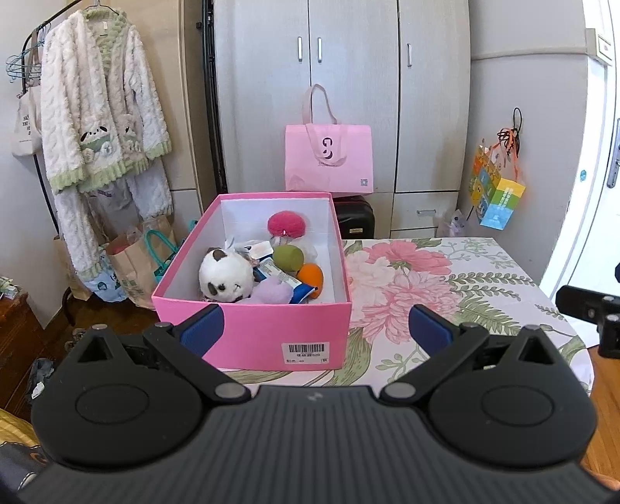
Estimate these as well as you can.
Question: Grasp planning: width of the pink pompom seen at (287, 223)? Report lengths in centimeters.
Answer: 6.3 cm

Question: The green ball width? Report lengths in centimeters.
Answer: 4.6 cm

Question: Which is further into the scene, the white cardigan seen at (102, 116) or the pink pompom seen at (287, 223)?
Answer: the white cardigan

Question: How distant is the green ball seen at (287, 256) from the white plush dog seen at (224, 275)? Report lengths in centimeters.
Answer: 10.5 cm

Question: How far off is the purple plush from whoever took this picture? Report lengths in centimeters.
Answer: 35.6 cm

